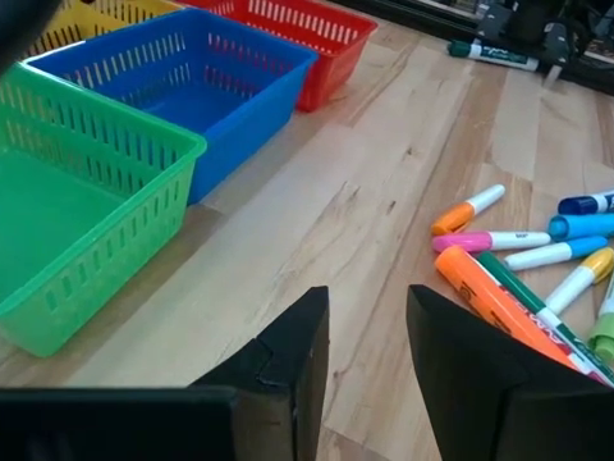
Q: Give the depth of the surface at x=310, y=412 relative to the camera.
(A) 0.073 m
(B) 0.045 m
A: (A)
Q: How far apart are the surface at x=204, y=142 and the surface at x=329, y=41 in real space, point to point?
(A) 0.262 m
(B) 0.069 m
(C) 0.035 m
(D) 0.134 m
A: (A)
Q: From where the camera is, is the surface at x=490, y=77 the more distant one compared to the surface at x=204, y=142?
(A) Yes
(B) No
A: (A)
Q: From the camera, how far is the surface at x=316, y=223?
(A) 0.256 m
(B) 0.381 m
A: (A)
Q: In terms of distance to the camera, which is greater: the surface at x=329, y=41 or the surface at x=114, y=133?
(A) the surface at x=114, y=133
(B) the surface at x=329, y=41
A: (B)
Q: How far back from the lens is the surface at x=379, y=337?
(A) 0.202 m
(B) 0.514 m
(C) 0.322 m
(D) 0.126 m
A: (A)
Q: Kindly provide the distance between the surface at x=310, y=412 and the surface at x=490, y=77.
(A) 4.851 m
(B) 0.517 m
(C) 2.300 m
(D) 1.091 m
A: (B)
